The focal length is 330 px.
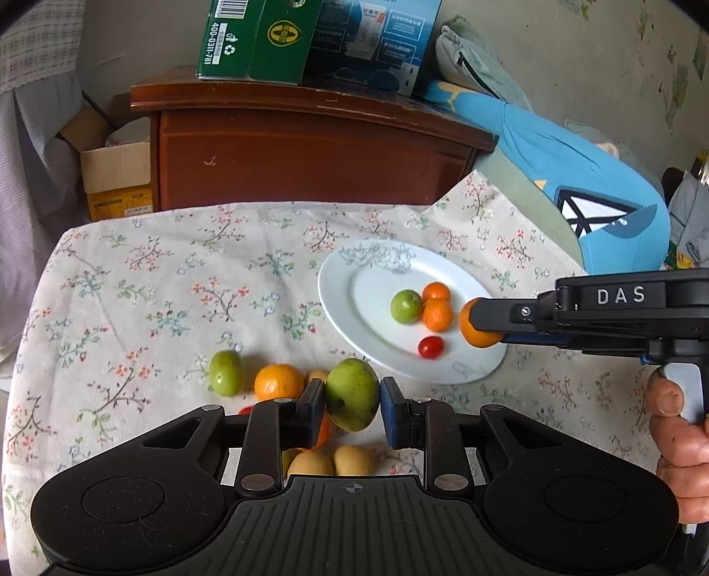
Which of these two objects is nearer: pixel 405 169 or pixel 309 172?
pixel 309 172

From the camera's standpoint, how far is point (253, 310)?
28.1 centimetres

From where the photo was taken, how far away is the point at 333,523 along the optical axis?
1.85 inches

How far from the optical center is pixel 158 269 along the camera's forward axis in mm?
287

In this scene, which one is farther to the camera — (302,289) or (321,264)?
(321,264)

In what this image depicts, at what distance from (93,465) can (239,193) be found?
14.78 inches

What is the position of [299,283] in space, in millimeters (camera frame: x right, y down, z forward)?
(-55, -22, 323)

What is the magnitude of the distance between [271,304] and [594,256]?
0.361 m

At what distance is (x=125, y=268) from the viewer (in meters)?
0.274

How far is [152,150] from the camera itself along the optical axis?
0.293 m

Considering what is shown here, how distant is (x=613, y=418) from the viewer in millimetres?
281

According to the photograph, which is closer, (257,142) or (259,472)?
(259,472)

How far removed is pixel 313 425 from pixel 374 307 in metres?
0.214

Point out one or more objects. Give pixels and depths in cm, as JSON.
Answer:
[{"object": "white plate", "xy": [350, 283], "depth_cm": 32.9}, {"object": "green fruit", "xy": [352, 395], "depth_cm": 14.5}, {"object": "cardboard box", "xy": [116, 176], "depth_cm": 37.5}, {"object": "dark wooden cabinet", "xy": [309, 146], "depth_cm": 36.2}]

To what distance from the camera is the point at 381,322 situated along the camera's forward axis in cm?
30.5

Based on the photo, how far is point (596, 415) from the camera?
0.920 ft

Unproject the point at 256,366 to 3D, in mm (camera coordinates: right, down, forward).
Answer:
(-75, 45, 241)

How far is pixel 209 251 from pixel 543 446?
0.334 meters
